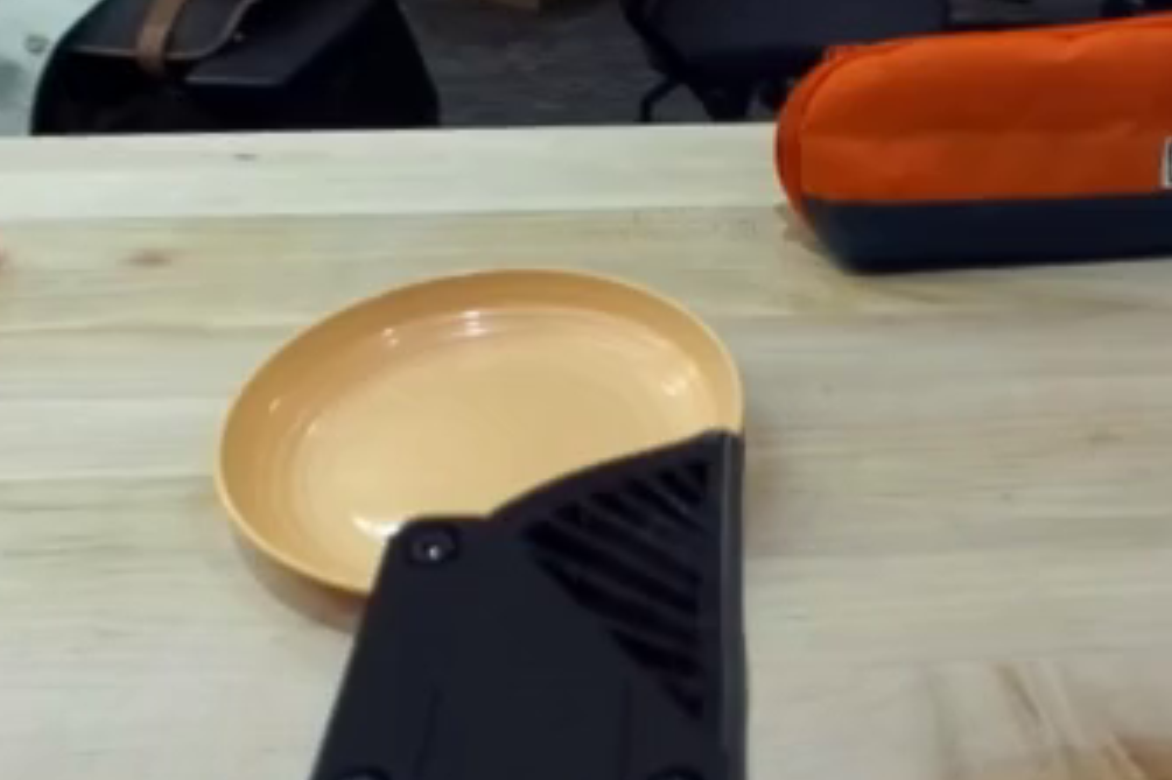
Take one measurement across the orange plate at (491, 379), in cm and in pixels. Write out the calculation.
Physical size ~ 17.6 cm
Edges: (224, 508), (679, 308)
Size in pixels = sqrt((679 - 224)**2 + (508 - 308)**2) = 497 px
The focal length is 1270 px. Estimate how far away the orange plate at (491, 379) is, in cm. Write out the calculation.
Distance from the camera = focal length * physical size / size in pixels = 1270 * 17.6 / 497 = 45.0 cm
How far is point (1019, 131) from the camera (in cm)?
52.3
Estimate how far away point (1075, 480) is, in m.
0.440
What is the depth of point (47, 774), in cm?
34.9
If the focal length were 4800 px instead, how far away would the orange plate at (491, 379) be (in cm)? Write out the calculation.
Distance from the camera = focal length * physical size / size in pixels = 4800 * 17.6 / 497 = 170.0 cm
